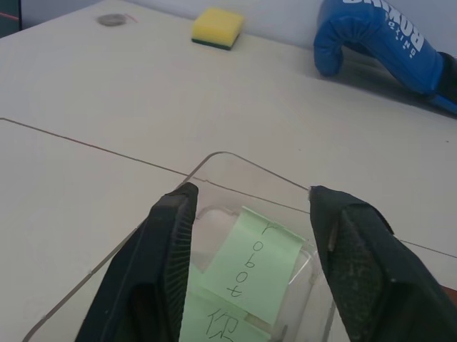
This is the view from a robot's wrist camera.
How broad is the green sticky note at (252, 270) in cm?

4.9

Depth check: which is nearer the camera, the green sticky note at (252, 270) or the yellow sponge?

green sticky note

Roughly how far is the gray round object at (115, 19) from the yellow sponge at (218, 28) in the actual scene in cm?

19.3

